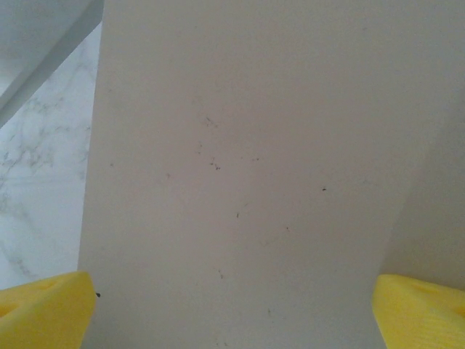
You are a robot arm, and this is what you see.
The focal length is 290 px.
Prompt: Give the sideways, vertical and forward/back distances from the fingertips to the folder near (240, 182). Use cm.
Response: right: 0.2 cm, then up: 2.1 cm, then forward: 3.5 cm

